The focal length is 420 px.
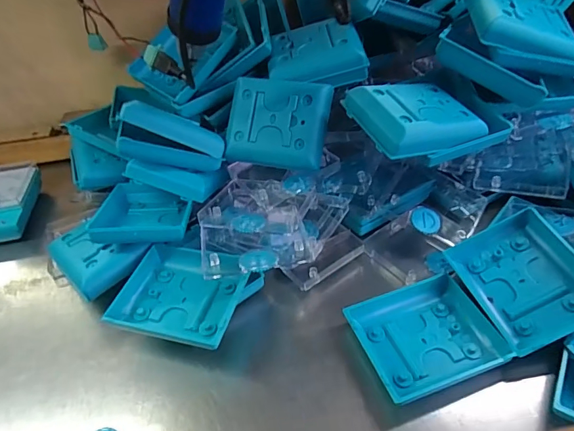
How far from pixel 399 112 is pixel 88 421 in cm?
37.7

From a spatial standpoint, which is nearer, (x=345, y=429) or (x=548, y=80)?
(x=345, y=429)

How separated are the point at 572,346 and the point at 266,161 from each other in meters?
0.32

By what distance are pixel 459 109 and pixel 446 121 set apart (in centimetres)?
3.2

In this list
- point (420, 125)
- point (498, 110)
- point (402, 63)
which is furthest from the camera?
point (402, 63)

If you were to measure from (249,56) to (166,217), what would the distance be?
20.5cm

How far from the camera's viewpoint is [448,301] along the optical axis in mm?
402

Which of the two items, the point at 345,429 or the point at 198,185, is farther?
the point at 198,185

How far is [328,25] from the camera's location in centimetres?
49.3

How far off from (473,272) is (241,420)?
0.25 metres

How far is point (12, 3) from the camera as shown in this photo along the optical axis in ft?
1.85

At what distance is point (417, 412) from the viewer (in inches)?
13.33

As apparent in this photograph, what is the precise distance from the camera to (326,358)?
379 mm

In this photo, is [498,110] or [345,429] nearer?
[345,429]

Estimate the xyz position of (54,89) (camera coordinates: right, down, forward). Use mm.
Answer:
(-347, -188, 621)

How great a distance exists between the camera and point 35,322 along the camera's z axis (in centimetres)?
42.1

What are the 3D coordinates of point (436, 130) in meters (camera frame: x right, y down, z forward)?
(0.134, -0.076, 0.373)

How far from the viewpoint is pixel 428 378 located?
1.147 ft

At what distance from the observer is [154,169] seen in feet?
1.50

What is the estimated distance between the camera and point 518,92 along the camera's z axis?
39.2 centimetres

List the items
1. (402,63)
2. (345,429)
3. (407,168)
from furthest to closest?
(402,63)
(407,168)
(345,429)

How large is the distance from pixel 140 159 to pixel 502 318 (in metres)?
0.39

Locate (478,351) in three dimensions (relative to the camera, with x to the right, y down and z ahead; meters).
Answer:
(0.167, 0.119, 0.364)
